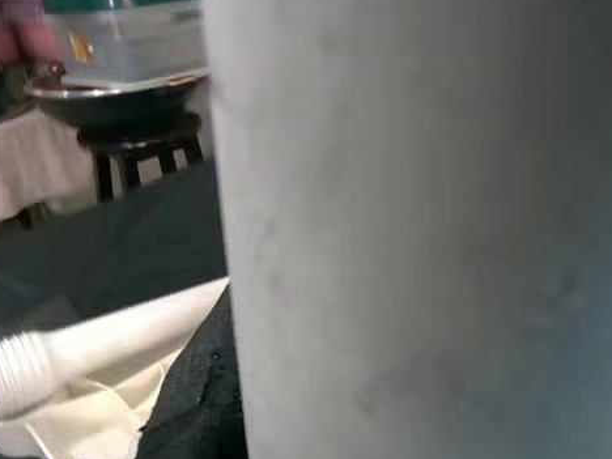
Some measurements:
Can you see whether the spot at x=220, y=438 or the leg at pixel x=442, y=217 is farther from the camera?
Farther: the spot at x=220, y=438
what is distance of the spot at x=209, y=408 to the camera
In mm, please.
Maybe 70 millimeters.
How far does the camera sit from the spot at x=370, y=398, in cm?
Around 5.7 centimeters.
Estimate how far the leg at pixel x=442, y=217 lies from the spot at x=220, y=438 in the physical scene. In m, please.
I get 0.042 meters.
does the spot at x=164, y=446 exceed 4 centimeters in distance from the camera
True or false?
true
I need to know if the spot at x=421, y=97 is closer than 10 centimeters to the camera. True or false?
true
